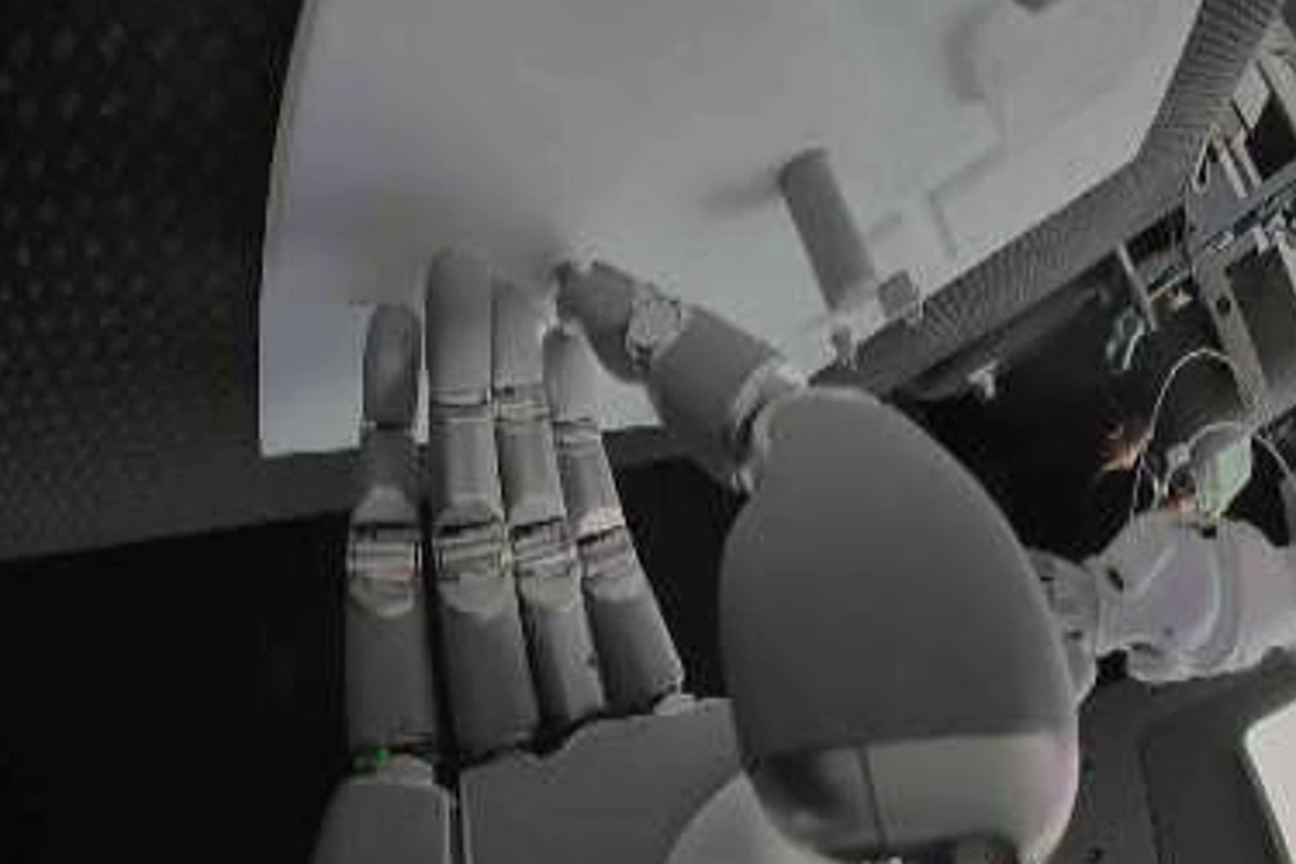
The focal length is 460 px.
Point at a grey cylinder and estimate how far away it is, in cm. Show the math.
Pixel: (831, 240)
Opposite edges: (801, 158), (857, 303)
Apparent span = sqrt((857 - 801)**2 + (303 - 158)**2) = 155 px
Physical span ~ 3.9 cm
Depth = focal length * physical span / apparent span = 460 * 3.9 / 155 = 11.6 cm
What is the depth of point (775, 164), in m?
0.14
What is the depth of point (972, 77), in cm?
12.8
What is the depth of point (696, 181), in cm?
13.1
